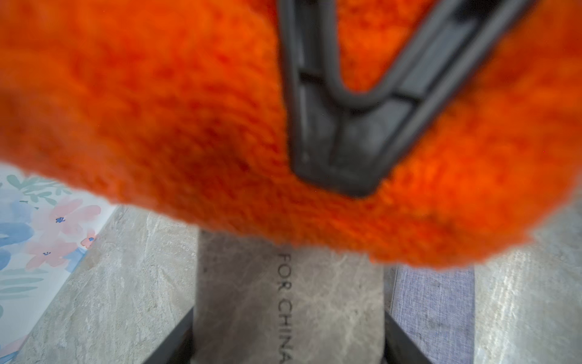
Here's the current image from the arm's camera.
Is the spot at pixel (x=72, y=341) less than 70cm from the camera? yes
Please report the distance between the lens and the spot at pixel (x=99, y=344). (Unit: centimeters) 33.5cm
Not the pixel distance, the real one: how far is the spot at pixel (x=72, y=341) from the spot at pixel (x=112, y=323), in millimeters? 96mm
